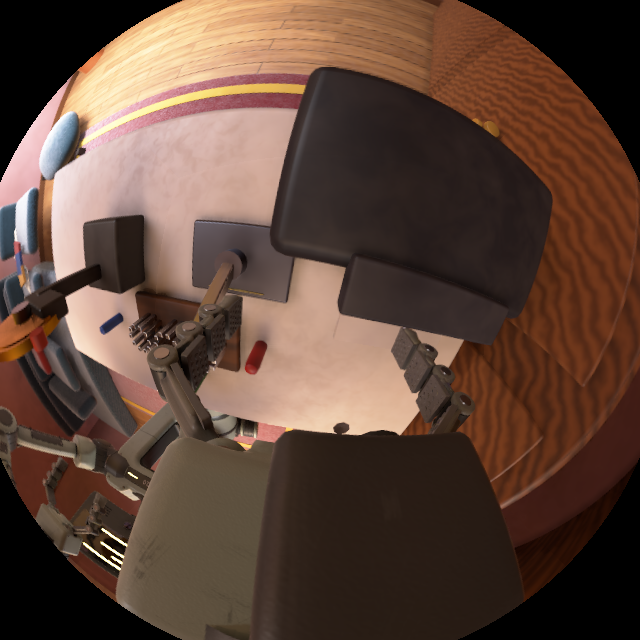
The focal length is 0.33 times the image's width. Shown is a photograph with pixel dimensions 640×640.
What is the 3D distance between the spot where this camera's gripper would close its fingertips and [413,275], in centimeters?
9.9

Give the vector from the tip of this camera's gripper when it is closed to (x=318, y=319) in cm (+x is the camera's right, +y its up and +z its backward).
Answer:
(-0.4, 0.5, -21.5)

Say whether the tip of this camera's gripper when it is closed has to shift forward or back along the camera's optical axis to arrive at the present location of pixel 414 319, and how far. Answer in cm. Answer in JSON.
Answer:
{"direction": "forward", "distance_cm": 4.7}

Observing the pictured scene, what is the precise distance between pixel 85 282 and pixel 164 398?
1.224 feet

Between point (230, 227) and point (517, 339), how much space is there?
55.7 cm

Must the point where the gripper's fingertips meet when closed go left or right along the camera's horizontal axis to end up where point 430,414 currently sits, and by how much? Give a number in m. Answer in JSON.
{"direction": "right", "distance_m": 0.058}

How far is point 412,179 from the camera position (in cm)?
14.5

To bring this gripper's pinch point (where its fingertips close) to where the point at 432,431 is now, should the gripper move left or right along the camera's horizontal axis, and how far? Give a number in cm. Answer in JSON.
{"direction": "right", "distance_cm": 4.7}

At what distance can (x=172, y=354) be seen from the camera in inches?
2.84

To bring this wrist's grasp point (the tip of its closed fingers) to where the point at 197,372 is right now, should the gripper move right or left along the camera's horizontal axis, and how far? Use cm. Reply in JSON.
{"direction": "left", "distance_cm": 6.0}

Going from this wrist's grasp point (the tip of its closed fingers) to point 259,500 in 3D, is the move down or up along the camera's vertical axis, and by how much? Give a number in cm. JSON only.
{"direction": "down", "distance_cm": 2.9}

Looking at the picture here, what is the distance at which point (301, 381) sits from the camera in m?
0.432

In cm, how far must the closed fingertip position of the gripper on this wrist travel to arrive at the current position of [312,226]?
8.7

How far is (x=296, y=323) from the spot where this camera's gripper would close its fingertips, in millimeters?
223

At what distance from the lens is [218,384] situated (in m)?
0.444

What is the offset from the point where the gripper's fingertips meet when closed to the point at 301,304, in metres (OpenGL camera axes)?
(-0.032, 0.030, -0.203)

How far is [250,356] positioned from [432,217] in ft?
1.072

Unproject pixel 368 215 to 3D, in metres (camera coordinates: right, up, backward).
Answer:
(0.042, 0.090, -0.163)

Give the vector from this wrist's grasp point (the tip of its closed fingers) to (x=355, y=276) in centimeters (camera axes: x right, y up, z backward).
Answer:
(3.0, 4.2, -2.9)

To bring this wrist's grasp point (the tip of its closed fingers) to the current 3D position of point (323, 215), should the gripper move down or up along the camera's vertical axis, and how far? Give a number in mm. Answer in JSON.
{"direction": "up", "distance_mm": 93}
